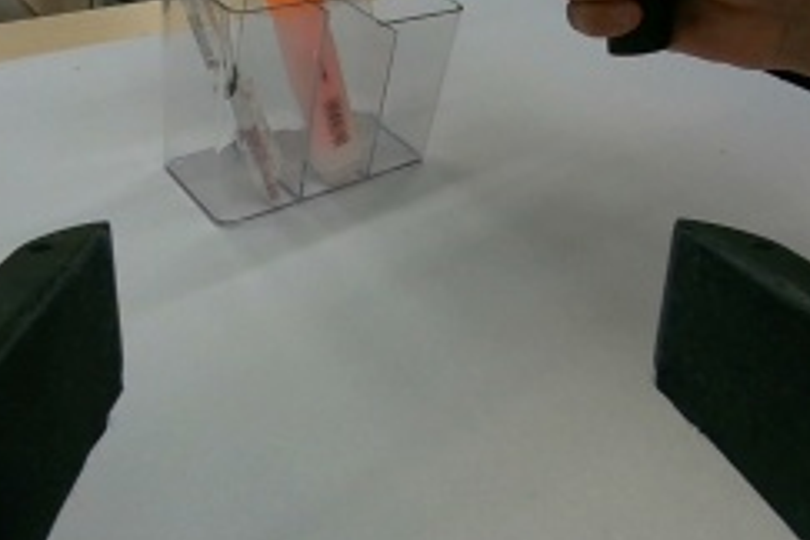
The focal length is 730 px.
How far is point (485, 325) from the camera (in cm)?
29.7
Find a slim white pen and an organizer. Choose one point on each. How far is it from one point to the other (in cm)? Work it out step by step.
Slim white pen: at (258, 145), depth ≈ 30.3 cm
Organizer: at (258, 51), depth ≈ 27.6 cm
Difference in the image plane ≈ 3.3 cm
Depth difference = 30.3 - 27.6 = 2.7 cm
Straight-line distance = √(difference in the image plane² + depth difference²) = √(3.3² + 2.7²) = 4.3 cm
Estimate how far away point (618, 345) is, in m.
0.298
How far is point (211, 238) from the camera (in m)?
0.318
